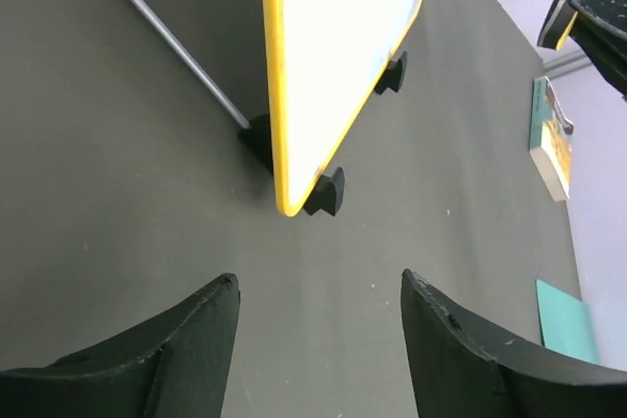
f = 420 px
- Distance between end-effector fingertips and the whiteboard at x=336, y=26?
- About 12.3 cm.
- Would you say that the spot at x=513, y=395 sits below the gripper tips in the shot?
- Yes.
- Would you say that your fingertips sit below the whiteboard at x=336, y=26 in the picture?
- Yes.
